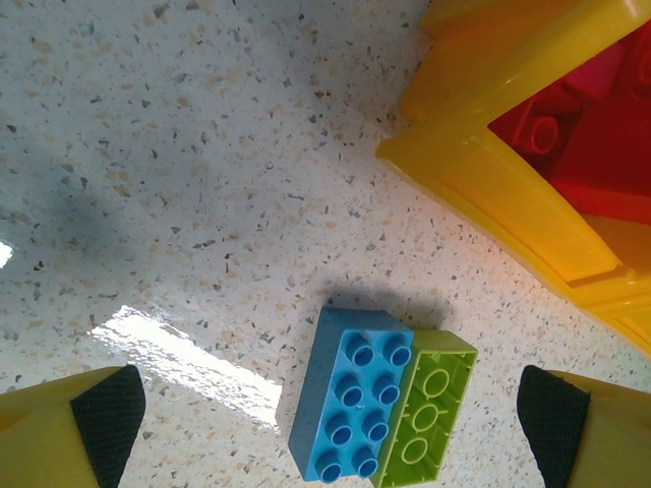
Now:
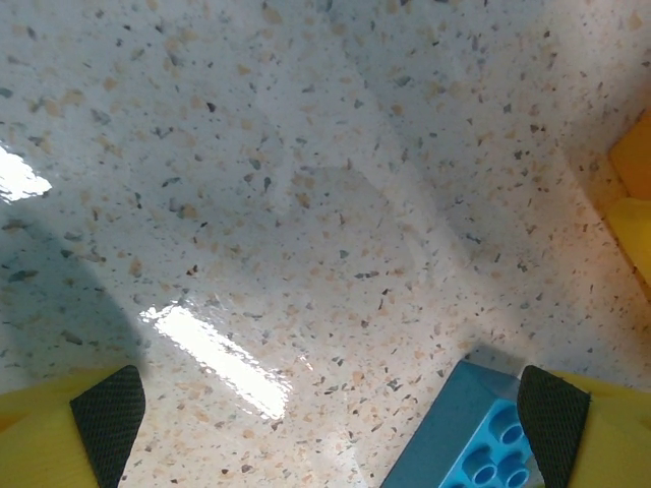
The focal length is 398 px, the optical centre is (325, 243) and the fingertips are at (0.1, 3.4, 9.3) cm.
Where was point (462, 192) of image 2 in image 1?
[270, 159]
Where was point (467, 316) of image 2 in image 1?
[316, 265]
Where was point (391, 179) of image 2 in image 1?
[198, 159]
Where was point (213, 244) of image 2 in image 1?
[50, 241]
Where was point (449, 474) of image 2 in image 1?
[325, 404]
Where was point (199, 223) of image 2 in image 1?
[32, 225]
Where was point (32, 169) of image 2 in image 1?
out of view
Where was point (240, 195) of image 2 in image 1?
[62, 196]
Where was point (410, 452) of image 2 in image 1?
[307, 397]
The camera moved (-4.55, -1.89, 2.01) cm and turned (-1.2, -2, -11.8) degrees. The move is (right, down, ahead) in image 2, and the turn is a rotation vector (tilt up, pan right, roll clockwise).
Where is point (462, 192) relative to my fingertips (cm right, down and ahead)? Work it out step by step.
Match in image 1: (270, 159)
Lens distortion: small
With the camera's turn undone = (270, 159) rotated by (1.2, 2, 11.8) degrees = (303, 143)
Parallax in x = 303 − 462 = -159 px
Pixels from centre = 303 − 325 = -22 px
Depth = (focal length × move right − pixels from centre × move ahead) ÷ parallax = (398 × (-4.55) − (-22) × 2.01) ÷ (-159) = (-1810.9 − (-44.22)) ÷ (-159) = -1766.68 ÷ (-159) = 11.1 cm
Right of the camera = (x − centre x) × depth ÷ focal length = (462 − 325) × 11.1 ÷ 398 = 3.8 cm
Down from the camera = (y − centre y) × depth ÷ focal length = (192 − 243) × 11.1 ÷ 398 = -1.4 cm
Offset = (right, down, depth) − fingertips = (3.8, -1.4, 11.1) − (0.1, 3.4, 9.3) = (3.7, -4.8, 1.8) cm
Between the fingers? no
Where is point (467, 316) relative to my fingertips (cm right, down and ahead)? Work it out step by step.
Match in image 1: (316, 265)
Lens distortion: small
With the camera's turn undone = (316, 265) rotated by (1.2, 2, 11.8) degrees = (326, 256)
Parallax in x = 326 − 467 = -141 px
Pixels from centre = 326 − 325 = 1 px
Depth = (focal length × move right − pixels from centre × move ahead) ÷ parallax = (398 × (-4.55) − 1 × 2.01) ÷ (-141) = (-1810.9 − 2.01) ÷ (-141) = -1812.91 ÷ (-141) = 12.9 cm
Right of the camera = (x − centre x) × depth ÷ focal length = (467 − 325) × 12.9 ÷ 398 = 4.6 cm
Down from the camera = (y − centre y) × depth ÷ focal length = (316 − 243) × 12.9 ÷ 398 = 2.4 cm
Offset = (right, down, depth) − fingertips = (4.6, 2.4, 12.9) − (0.1, 3.4, 9.3) = (4.5, -1.0, 3.6) cm
Between the fingers? no
